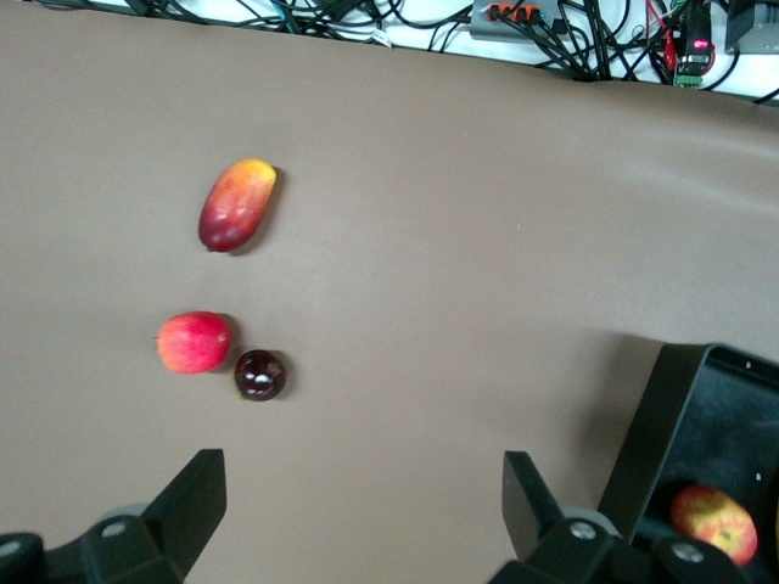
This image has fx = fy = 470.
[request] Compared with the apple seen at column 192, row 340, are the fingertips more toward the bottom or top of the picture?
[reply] bottom
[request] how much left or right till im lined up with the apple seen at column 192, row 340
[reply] left: 8.5 in
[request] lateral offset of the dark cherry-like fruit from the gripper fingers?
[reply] left: 5.6 in
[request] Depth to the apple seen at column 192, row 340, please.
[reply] roughly 20.7 in
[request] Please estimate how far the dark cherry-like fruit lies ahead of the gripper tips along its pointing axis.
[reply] roughly 14.5 in
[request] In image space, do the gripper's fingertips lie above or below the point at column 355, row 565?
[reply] above
